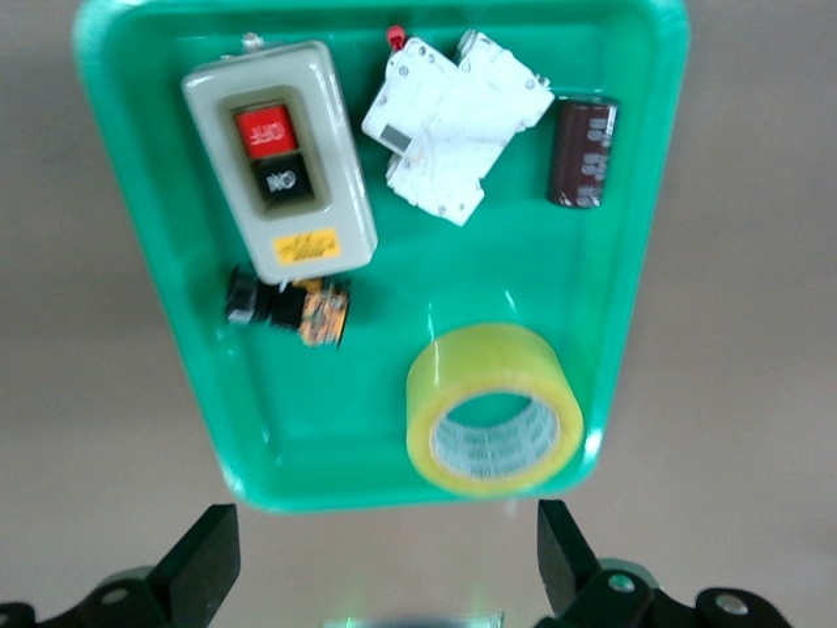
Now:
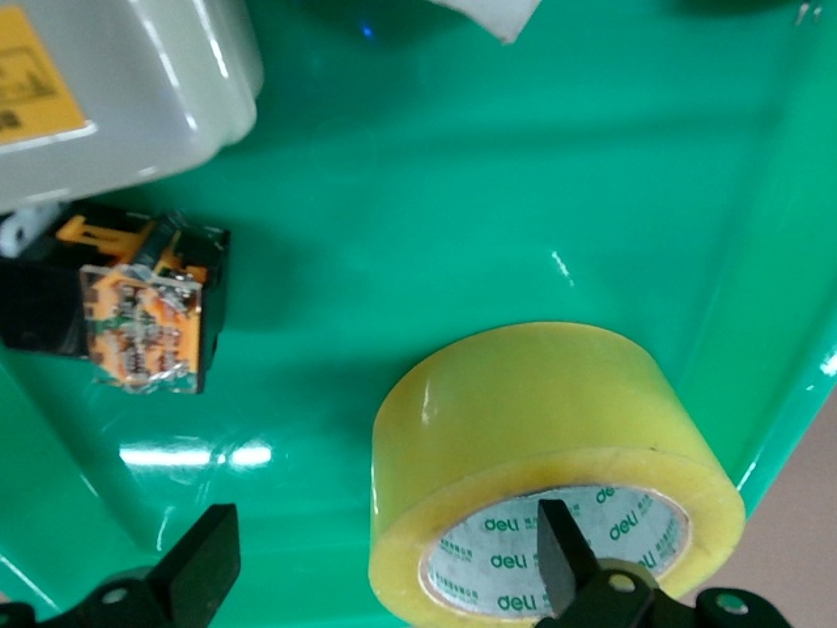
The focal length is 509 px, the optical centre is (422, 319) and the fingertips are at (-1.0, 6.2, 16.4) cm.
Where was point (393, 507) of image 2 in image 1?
[419, 402]
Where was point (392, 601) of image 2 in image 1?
[417, 456]
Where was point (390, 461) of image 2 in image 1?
[417, 385]
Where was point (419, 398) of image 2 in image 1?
[432, 355]
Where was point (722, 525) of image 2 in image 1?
[571, 417]
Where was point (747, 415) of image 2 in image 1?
[590, 370]
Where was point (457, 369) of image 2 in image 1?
[449, 343]
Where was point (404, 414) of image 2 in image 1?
[424, 363]
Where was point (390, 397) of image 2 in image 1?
[417, 359]
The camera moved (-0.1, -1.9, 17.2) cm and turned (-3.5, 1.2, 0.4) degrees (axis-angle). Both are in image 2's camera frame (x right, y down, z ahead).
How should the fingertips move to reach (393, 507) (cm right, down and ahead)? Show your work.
Same point in image 1: (419, 402)
Lens distortion: small
With the camera's turn undone = (419, 402) rotated by (3.5, -1.2, -0.4) degrees = (409, 370)
Shift in y = 370 - 507 = -137 px
Pixels from centre = 370 - 319 = 51 px
Depth = (focal length × move down - pixels from centre × move ahead) / shift = (509 × (-1.9) - 51 × 17.2) / (-137) = (-967.1 - 877.2) / (-137) = -1844.3 / (-137) = 13.5 cm
Right of the camera = (x - centre x) × depth / focal length = (393 - 422) × 13.5 / 509 = -0.8 cm
Down from the camera = (y - centre y) × depth / focal length = (507 - 319) × 13.5 / 509 = 5.0 cm
From the fingertips = (right, down, depth) - fingertips = (-0.8, 5.0, 13.5) - (-1.0, 6.2, 16.4) = (0.2, -1.2, -2.9) cm
Between the fingers? maybe
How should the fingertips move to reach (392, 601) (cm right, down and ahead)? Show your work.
Same point in image 1: (417, 456)
Lens distortion: small
With the camera's turn undone = (417, 456) rotated by (3.5, -1.2, -0.4) degrees = (407, 423)
Shift in y = 423 - 601 = -178 px
Pixels from centre = 423 - 319 = 104 px
Depth = (focal length × move down - pixels from centre × move ahead) / shift = (509 × (-1.9) - 104 × 17.2) / (-178) = (-967.1 - 1788.8) / (-178) = -2755.9 / (-178) = 15.5 cm
Right of the camera = (x - centre x) × depth / focal length = (392 - 422) × 15.5 / 509 = -0.9 cm
Down from the camera = (y - centre y) × depth / focal length = (601 - 319) × 15.5 / 509 = 8.6 cm
From the fingertips = (right, down, depth) - fingertips = (-0.9, 8.6, 15.5) - (-1.0, 6.2, 16.4) = (0.1, 2.4, -0.9) cm
Between the fingers? no
